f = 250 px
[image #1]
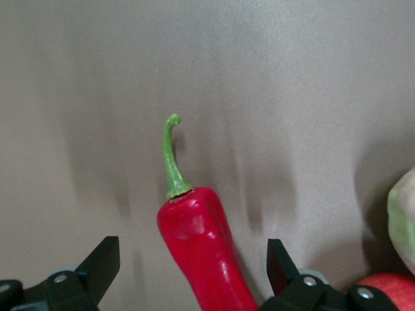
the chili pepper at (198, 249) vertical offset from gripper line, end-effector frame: up by 14 millimeters
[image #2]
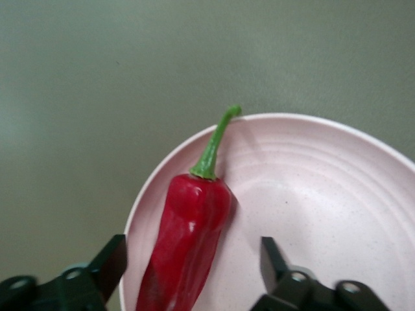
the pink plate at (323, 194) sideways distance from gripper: right by 80 millimeters
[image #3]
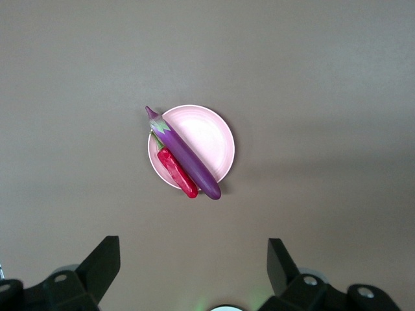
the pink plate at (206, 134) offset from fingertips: right by 3 millimeters, up by 82 millimeters, forward by 424 millimeters
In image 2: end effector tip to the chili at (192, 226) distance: 31 millimeters
